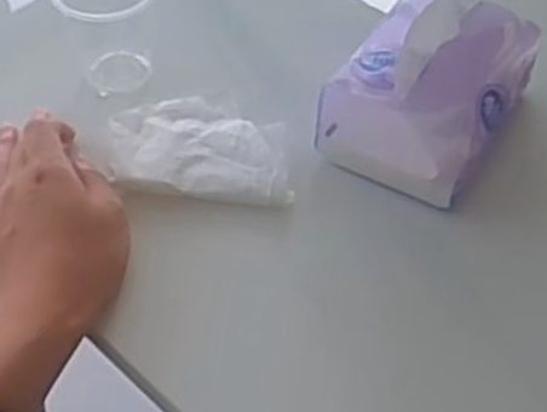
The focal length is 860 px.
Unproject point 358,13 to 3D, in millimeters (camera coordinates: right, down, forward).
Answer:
(67, -151, 672)

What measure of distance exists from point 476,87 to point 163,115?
20.7 centimetres

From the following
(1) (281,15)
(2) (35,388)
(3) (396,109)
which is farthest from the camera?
(1) (281,15)

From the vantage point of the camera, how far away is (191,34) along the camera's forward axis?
64.6 centimetres

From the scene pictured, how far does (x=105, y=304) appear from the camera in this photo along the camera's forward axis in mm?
479

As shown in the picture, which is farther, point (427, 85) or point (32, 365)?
point (427, 85)

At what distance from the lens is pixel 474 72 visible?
53.5 cm

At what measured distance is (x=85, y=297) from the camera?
18.35 inches

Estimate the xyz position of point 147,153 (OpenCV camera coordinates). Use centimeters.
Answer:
(-8.1, -3.4, 55.4)

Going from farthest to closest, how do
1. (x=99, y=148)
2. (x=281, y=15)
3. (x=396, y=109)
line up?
1. (x=281, y=15)
2. (x=99, y=148)
3. (x=396, y=109)

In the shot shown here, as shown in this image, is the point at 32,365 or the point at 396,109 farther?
the point at 396,109

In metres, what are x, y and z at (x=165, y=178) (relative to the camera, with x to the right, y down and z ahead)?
(-0.068, -0.017, 0.541)

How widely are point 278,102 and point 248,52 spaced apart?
0.055m

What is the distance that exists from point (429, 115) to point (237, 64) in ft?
0.617

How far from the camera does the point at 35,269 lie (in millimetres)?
467

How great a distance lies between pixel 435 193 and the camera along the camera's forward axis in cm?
52.9

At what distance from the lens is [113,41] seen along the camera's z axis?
0.622 metres

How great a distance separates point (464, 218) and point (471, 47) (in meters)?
0.113

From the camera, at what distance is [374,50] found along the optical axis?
542mm

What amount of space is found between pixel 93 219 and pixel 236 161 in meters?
0.105

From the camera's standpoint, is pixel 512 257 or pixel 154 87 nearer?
pixel 512 257

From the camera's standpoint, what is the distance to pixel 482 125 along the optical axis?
1.787ft

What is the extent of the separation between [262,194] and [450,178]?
117 mm
